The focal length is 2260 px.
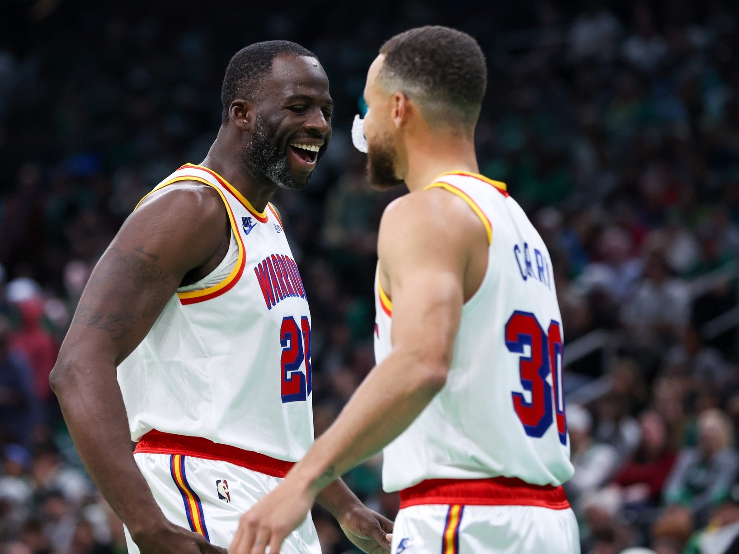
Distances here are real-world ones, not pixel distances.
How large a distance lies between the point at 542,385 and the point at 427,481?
41cm

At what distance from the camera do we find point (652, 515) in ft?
56.7

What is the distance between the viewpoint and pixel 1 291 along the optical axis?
26921mm

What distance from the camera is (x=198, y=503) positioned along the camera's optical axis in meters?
7.44

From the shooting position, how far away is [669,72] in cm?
2739

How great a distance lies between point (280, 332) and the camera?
25.9ft

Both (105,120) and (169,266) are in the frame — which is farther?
(105,120)

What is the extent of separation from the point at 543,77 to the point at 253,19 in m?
9.46

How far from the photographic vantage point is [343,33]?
35.4 metres

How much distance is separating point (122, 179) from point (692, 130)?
9.83m

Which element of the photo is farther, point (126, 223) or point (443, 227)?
point (126, 223)

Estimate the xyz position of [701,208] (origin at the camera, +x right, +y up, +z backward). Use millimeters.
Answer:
(3458, 714, -23603)

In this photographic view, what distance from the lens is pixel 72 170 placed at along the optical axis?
33952 mm

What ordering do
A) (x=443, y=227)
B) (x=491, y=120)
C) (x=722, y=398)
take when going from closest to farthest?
(x=443, y=227), (x=722, y=398), (x=491, y=120)

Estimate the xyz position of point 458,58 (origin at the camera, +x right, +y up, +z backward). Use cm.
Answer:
(25, 61, -630)

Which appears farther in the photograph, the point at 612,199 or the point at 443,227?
the point at 612,199

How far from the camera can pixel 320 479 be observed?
560 centimetres

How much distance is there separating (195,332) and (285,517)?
2093 mm

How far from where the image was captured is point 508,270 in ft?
20.3

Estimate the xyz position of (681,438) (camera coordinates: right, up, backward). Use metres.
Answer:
(2.57, -1.33, -18.64)

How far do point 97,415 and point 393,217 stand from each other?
1173mm

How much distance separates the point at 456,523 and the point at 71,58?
33.3 meters

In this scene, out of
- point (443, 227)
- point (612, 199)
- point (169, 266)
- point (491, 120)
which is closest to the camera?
point (443, 227)
